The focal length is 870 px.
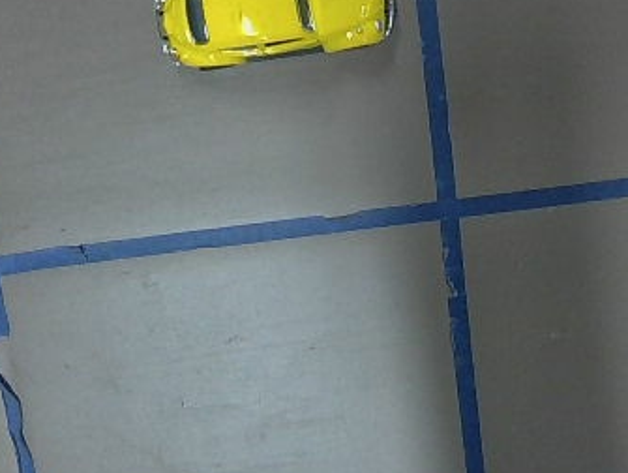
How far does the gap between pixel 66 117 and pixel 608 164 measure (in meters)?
0.277

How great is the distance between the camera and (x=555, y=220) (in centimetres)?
44.3

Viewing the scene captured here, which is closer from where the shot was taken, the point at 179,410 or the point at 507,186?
the point at 507,186

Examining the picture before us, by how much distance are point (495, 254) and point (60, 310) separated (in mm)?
231

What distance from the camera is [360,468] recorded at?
1.558 feet

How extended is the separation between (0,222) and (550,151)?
11.24 inches

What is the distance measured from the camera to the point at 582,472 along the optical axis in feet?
1.536

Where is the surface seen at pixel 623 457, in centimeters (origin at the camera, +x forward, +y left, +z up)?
(46.5, -16.9, -12.0)

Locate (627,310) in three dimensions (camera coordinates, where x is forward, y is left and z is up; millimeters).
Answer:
(450, -166, -39)

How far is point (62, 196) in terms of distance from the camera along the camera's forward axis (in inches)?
17.94

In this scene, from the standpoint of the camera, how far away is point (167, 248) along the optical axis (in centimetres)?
45.8

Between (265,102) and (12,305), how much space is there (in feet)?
0.563

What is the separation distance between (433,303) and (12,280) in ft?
0.727

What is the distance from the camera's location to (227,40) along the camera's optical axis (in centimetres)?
41.4

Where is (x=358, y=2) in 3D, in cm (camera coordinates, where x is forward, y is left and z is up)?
(41.0, -2.1, 11.1)

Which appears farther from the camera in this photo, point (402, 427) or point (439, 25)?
point (402, 427)

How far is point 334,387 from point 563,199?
6.16 inches

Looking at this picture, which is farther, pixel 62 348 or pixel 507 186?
pixel 62 348

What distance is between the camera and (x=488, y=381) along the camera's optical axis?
18.17 inches

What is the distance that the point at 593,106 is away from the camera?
16.99 inches

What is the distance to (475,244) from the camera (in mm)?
448
